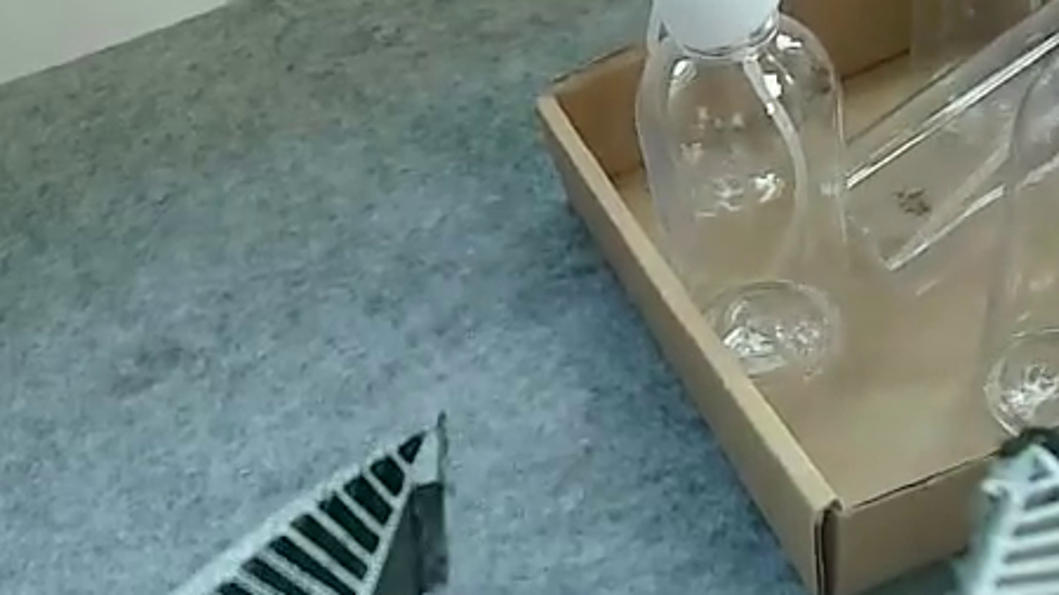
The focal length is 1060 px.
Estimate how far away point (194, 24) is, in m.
0.46
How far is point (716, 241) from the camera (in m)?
0.24
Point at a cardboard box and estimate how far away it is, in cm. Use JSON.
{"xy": [876, 462], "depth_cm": 24.3}
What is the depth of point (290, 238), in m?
0.35
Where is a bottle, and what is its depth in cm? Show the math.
Position in the image: (740, 92)
Edges: (638, 106), (833, 75)
Apparent span = sqrt((833 - 638)^2 + (106 - 75)^2) = 197 px
Actual span: about 4.0 cm
Distance from the camera = focal length * actual span / apparent span = 1060 * 4.0 / 197 = 21.5 cm
